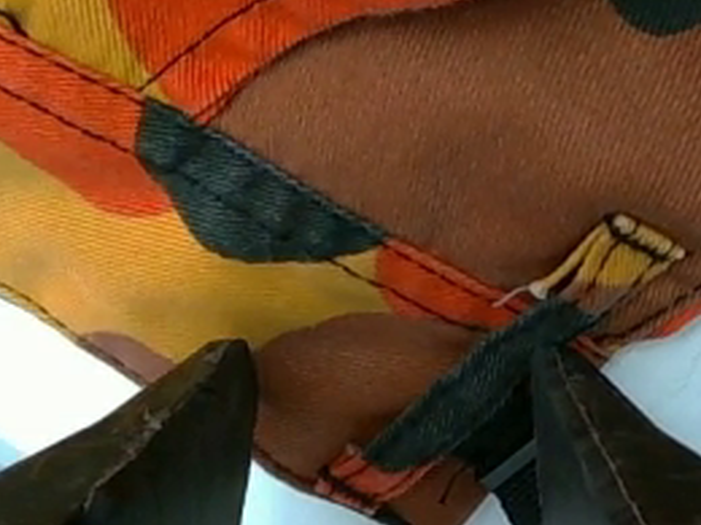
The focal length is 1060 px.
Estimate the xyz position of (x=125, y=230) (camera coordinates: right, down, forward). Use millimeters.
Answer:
(-31, -5, 152)

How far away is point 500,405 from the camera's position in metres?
0.15

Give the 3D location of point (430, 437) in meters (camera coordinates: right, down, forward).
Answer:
(0.012, 0.026, 0.156)

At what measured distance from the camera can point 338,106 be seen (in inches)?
5.21

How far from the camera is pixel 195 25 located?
0.440ft

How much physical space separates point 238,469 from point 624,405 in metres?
0.05

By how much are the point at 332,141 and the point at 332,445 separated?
51 millimetres

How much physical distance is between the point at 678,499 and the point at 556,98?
5.5 centimetres

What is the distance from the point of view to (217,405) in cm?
13.1

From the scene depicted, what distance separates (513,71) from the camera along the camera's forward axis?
126 millimetres

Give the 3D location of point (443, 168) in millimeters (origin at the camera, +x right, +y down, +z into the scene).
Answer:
(12, -12, 133)

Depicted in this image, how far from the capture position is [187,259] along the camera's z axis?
14.9 cm

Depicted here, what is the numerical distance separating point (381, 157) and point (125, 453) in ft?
0.17

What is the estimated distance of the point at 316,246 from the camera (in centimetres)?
14.0

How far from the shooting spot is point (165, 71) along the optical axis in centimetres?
13.9

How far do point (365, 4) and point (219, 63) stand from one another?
0.072 ft

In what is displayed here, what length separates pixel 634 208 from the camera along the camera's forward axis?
0.428 ft
